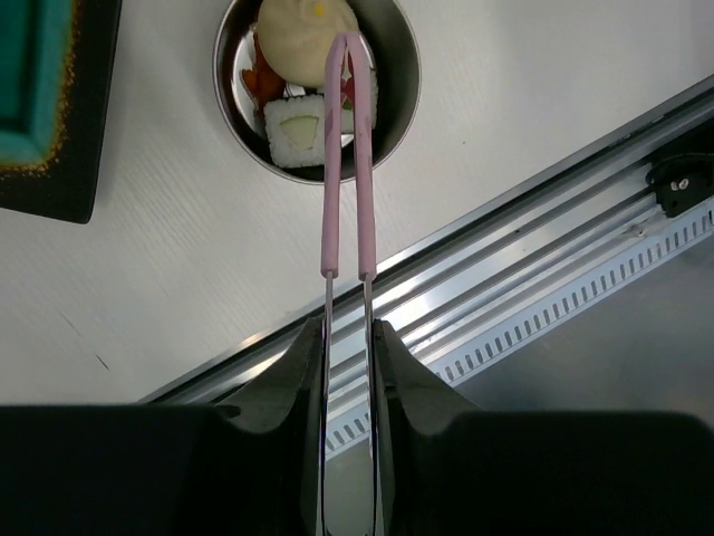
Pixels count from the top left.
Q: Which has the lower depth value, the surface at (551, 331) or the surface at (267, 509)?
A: the surface at (267, 509)
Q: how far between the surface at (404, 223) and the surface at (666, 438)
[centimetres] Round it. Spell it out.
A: thirty-two centimetres
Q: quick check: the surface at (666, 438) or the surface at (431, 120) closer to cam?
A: the surface at (666, 438)
